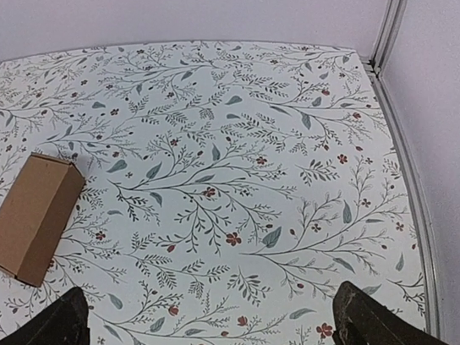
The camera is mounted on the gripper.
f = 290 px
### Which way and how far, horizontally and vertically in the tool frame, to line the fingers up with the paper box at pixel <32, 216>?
The gripper should go 23.4 centimeters left and 12.7 centimeters down.

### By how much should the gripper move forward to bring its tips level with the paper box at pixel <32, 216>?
Something like 20.8 centimeters.

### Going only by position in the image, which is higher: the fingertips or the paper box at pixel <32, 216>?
In the image, the paper box at pixel <32, 216> appears higher than the fingertips.

